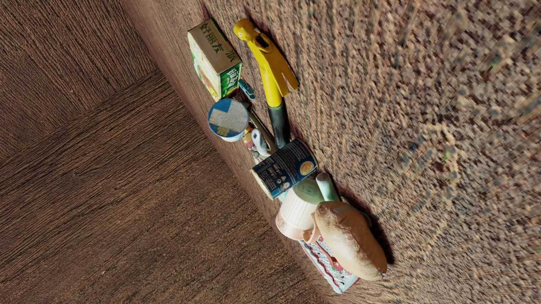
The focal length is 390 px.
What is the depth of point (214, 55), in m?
0.849
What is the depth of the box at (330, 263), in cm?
97.8
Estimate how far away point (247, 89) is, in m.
0.845
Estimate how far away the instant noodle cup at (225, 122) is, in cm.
97.1
